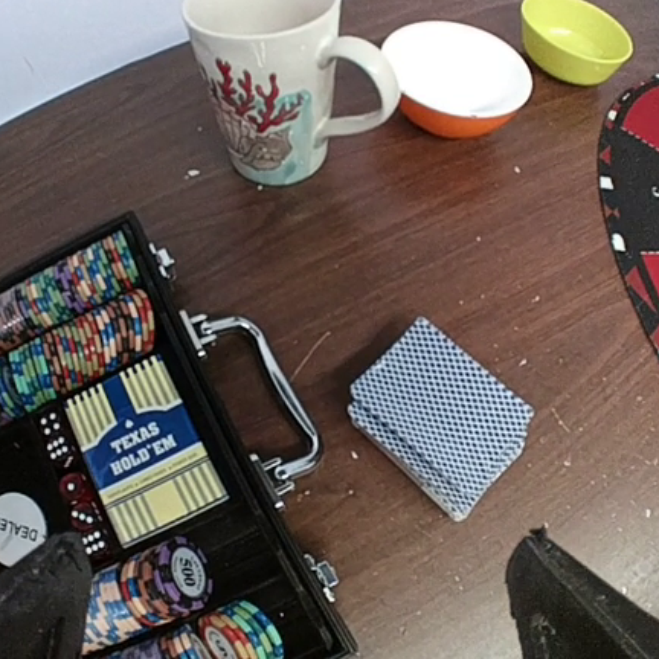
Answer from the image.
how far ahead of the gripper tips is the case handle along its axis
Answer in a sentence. Moving straight along its axis, the tool tip reaches the level of the case handle after 198 millimeters.
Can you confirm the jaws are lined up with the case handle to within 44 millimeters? No.
